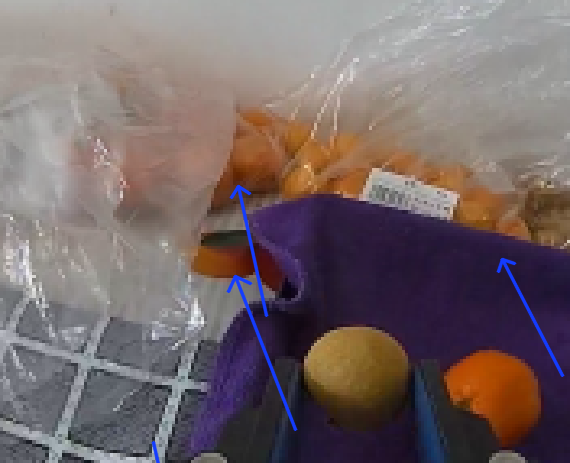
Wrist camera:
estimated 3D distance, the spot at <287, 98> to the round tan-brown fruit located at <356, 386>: 24.5 cm
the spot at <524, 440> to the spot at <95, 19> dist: 40.6 cm
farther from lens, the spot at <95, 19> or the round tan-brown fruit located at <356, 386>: The spot at <95, 19>
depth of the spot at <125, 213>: 21.7 cm
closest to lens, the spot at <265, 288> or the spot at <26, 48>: The spot at <265, 288>
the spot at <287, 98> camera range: 31.6 cm
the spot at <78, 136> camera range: 23.2 cm
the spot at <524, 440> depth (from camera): 17.5 cm
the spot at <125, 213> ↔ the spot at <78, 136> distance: 5.5 cm
